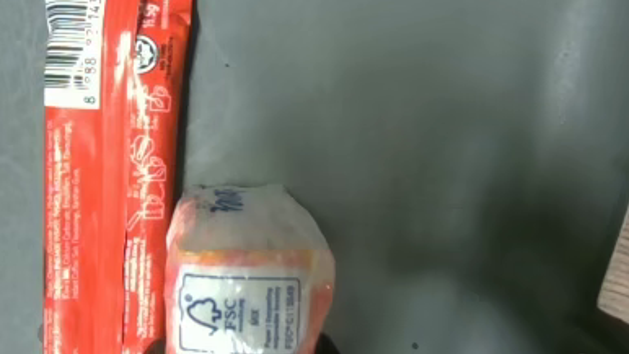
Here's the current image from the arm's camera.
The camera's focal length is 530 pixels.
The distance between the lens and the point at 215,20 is 115 mm.
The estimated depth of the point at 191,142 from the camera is 119 mm.
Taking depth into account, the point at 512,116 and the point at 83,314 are 106 mm apart.
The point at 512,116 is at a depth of 127 mm.
